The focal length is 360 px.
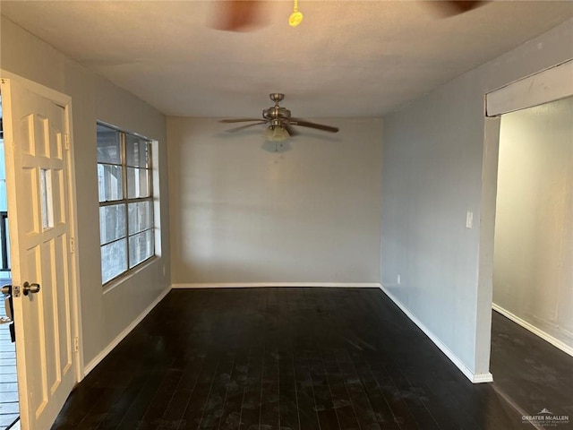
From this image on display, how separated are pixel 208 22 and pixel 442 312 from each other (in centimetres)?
296

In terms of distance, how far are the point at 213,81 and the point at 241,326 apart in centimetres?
241

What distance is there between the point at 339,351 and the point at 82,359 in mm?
2068

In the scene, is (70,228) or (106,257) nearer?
(70,228)

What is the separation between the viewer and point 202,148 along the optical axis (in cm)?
502

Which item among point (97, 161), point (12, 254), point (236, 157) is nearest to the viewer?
point (12, 254)

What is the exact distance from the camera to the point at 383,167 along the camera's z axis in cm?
503

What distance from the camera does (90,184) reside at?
9.37ft

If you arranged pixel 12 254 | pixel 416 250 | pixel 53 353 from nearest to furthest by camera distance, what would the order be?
pixel 12 254 → pixel 53 353 → pixel 416 250

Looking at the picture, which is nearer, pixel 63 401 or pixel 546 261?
pixel 63 401

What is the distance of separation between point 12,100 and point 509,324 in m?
4.57

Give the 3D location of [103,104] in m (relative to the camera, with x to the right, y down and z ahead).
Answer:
(-1.57, -0.95, 3.07)

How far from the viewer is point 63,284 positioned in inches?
94.5

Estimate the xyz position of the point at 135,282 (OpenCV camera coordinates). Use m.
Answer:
(-1.59, 0.71, 3.79)

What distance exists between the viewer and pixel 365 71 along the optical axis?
2.82 meters

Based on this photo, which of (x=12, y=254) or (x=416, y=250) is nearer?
(x=12, y=254)

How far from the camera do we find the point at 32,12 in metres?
1.84

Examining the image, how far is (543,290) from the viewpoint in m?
3.48

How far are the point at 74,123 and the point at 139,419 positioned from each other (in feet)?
6.82

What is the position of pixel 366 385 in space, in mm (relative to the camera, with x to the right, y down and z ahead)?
(592, 1260, 2650)

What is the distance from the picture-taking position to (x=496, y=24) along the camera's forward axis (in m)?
1.95

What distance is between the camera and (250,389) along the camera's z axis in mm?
2586

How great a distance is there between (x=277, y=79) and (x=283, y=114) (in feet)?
1.69
